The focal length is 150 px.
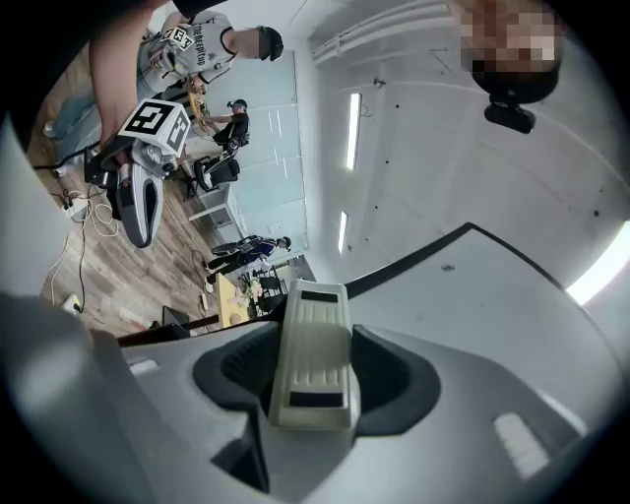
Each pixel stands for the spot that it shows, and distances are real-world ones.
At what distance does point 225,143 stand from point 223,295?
2052mm

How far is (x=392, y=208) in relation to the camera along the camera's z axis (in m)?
3.116

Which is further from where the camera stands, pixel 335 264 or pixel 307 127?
pixel 335 264

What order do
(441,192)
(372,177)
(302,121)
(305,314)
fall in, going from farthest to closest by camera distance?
(372,177) > (302,121) > (441,192) > (305,314)

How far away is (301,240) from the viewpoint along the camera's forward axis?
494.9 centimetres

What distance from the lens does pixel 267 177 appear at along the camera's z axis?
3191 mm

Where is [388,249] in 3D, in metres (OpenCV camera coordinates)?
(1.907, -0.027, 3.666)

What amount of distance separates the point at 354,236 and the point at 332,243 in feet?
2.982

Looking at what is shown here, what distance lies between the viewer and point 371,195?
3.500 m

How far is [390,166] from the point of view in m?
2.699

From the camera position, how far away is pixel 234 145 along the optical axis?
1.747 meters

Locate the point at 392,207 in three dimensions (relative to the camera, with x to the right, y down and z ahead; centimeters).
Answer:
(175.4, -99.2, 311.1)

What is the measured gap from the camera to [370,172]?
3.176 m

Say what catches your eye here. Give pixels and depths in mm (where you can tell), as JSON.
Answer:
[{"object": "board", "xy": [473, 324]}, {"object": "eraser", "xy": [309, 353], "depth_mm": 88}]

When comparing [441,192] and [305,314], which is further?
[441,192]

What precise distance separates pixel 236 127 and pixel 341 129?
2.424m

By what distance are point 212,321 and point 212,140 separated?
2433mm

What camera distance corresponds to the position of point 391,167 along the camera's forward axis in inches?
106.23
